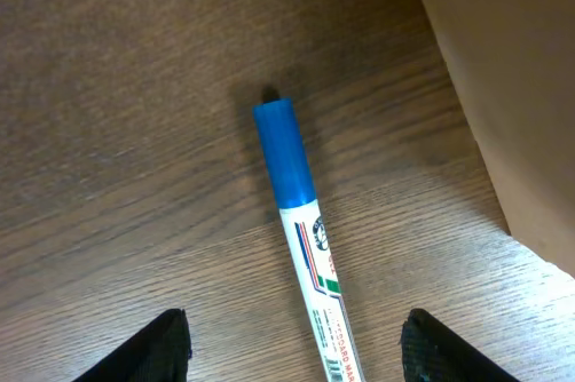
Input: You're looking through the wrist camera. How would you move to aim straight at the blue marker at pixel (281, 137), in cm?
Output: 0.6cm left and 3.3cm up.
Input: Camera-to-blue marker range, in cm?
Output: 13.0cm.
